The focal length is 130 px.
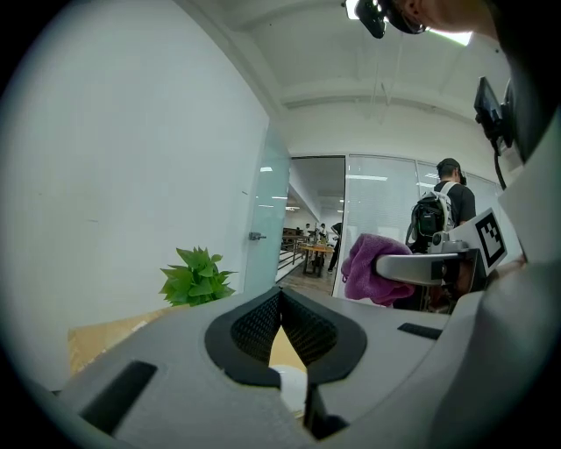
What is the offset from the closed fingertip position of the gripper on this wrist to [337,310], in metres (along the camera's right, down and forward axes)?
(0.027, 0.000, -0.043)

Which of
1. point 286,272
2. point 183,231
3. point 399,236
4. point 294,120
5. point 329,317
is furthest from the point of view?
point 286,272

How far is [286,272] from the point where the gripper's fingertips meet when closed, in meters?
3.144

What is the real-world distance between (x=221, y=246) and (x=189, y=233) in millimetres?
286

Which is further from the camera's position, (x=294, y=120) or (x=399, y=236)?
(x=294, y=120)

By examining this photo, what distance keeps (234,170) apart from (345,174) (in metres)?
1.548

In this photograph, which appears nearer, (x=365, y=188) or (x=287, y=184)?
(x=365, y=188)

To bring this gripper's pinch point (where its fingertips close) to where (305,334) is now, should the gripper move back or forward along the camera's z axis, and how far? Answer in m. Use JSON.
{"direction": "back", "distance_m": 0.038}

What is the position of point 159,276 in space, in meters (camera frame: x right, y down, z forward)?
(-0.653, 0.296, 0.549)

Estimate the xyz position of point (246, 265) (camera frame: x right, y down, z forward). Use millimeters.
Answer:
(-320, 418, 1245)

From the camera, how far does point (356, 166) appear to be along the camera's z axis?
1703mm

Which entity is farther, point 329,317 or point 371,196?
point 371,196

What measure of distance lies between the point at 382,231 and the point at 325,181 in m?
1.499

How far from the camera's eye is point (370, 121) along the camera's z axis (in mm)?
1624

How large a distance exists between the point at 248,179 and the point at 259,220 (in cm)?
43.8

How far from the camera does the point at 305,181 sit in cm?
293.0

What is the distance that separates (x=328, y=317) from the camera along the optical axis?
60 mm

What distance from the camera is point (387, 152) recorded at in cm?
152.8

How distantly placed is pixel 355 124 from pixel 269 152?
5.229 feet

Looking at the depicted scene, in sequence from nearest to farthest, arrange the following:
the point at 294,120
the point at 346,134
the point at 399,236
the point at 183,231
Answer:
1. the point at 183,231
2. the point at 399,236
3. the point at 346,134
4. the point at 294,120

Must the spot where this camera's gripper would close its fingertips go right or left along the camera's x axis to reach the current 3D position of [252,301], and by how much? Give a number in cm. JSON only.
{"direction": "left", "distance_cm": 2.6}

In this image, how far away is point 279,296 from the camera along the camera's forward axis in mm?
97

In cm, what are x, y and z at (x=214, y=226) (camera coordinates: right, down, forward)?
(-46.7, 2.9, 89.5)

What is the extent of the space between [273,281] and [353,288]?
6.086ft

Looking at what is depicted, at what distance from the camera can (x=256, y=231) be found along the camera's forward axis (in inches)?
53.28

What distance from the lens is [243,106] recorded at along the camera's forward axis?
97.4 centimetres

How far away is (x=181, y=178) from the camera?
0.638 metres
